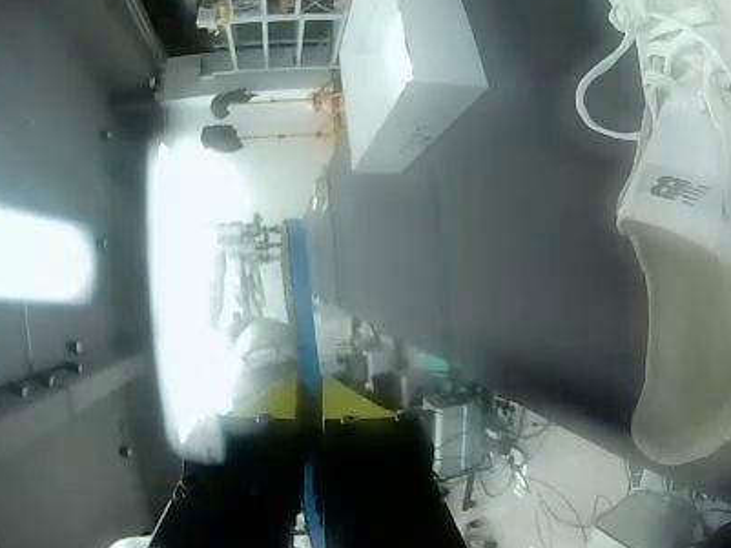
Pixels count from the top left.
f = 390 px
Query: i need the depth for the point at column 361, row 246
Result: I'd estimate 47.6 inches.
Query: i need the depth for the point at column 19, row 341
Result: I'd estimate 87.6 inches.
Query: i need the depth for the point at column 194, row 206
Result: I'd estimate 176.5 inches.
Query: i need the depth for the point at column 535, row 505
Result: I'd estimate 56.6 inches.
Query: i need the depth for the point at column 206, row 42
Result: I'd estimate 170.7 inches.
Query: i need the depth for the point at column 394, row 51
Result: I'd estimate 16.7 inches.
